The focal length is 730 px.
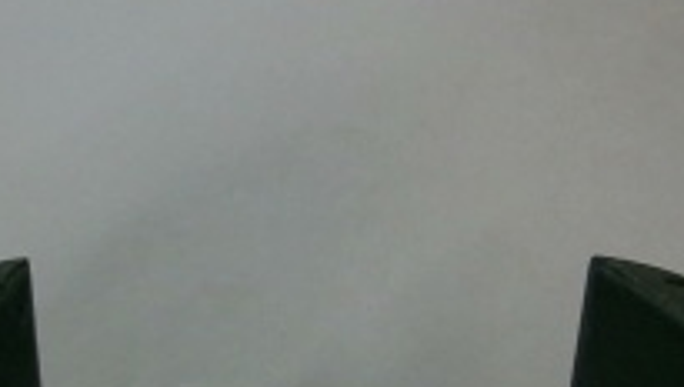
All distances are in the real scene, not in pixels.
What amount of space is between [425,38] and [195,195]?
77 millimetres

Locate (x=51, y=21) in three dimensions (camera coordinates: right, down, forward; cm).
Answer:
(-8.8, -5.2, 21.3)

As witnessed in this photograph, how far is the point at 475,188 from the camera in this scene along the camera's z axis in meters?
0.18

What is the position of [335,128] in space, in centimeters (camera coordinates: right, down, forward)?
(-0.2, -1.6, 18.9)

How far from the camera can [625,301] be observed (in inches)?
3.64

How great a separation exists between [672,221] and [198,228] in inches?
4.28

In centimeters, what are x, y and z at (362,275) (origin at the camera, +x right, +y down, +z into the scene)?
(0.4, 1.9, 16.7)

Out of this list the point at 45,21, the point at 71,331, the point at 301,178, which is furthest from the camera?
the point at 45,21

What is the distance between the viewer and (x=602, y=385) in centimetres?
9.8

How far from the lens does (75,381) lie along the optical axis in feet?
0.50

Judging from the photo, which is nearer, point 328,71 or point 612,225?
point 612,225

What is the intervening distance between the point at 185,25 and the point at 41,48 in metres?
0.04

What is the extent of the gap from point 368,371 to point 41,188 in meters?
0.10

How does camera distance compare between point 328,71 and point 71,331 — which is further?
point 328,71

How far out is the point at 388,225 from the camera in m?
0.17

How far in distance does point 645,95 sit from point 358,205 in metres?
0.08

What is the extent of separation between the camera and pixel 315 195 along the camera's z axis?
0.18 m

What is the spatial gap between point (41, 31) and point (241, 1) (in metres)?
0.06

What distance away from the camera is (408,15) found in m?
0.21

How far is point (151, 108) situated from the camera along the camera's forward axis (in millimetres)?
193

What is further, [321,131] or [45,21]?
[45,21]

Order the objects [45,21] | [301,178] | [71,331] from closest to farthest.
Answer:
[71,331], [301,178], [45,21]

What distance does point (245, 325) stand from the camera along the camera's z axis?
0.524ft
